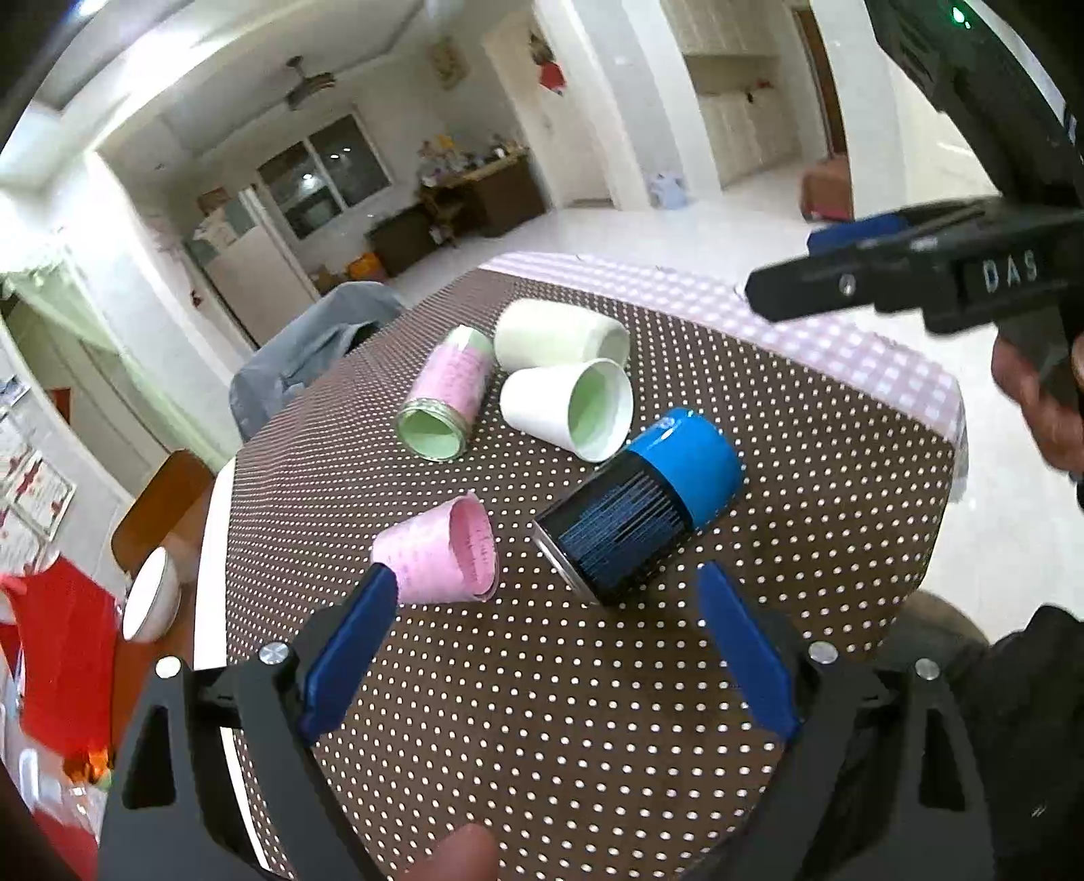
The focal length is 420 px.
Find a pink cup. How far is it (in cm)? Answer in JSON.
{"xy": [442, 555], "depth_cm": 23.7}
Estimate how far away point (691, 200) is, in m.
2.699
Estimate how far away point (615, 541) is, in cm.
19.6
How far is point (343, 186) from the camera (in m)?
3.621
